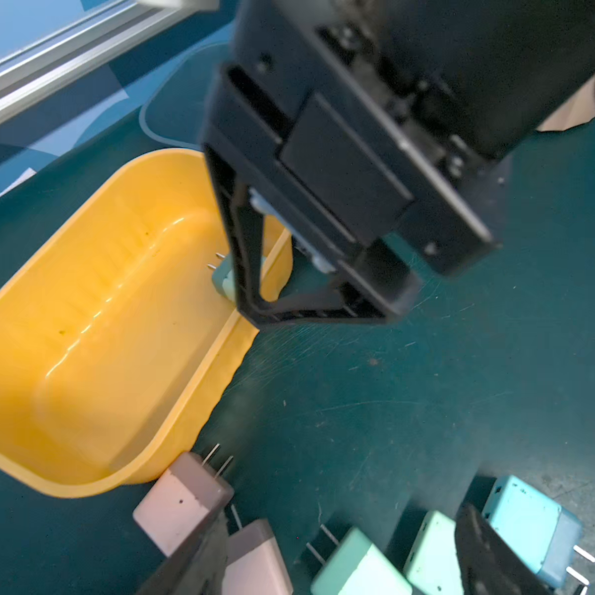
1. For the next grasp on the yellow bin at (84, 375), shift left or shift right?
Left.
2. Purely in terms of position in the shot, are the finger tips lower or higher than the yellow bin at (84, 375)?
Lower.
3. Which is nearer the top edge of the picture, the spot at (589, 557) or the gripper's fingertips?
The gripper's fingertips.
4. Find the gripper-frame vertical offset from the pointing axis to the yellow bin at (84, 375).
Down 2.6 inches.
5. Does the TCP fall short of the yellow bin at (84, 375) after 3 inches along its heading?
Yes.
